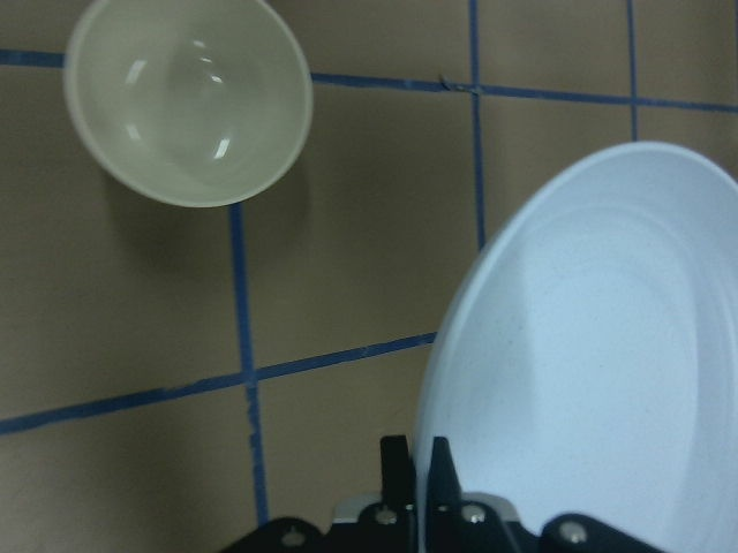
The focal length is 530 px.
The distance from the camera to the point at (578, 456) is 8.1 in.
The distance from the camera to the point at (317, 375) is 18.0 in.
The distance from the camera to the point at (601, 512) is 8.5 in.
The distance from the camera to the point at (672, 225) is 7.9 in.
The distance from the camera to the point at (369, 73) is 18.8 in.
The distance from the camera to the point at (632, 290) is 8.1 in.
